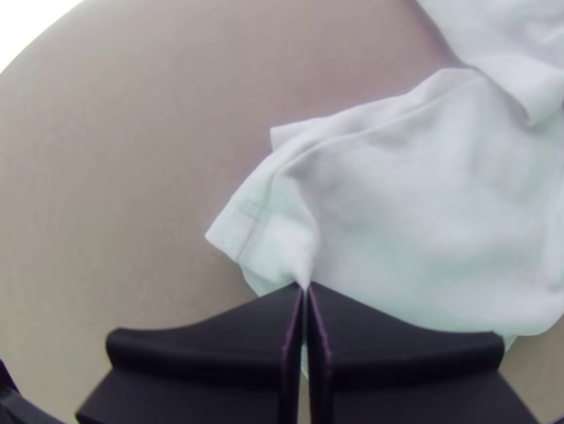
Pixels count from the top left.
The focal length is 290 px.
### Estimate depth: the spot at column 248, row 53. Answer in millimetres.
The depth is 165 millimetres.

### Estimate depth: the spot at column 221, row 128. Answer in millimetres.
The depth is 159 millimetres.

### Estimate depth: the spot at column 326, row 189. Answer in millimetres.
The depth is 131 millimetres.

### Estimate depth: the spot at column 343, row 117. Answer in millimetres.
The depth is 140 millimetres.

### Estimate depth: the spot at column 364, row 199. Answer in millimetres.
The depth is 131 millimetres.

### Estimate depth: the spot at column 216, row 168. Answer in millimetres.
The depth is 156 millimetres.

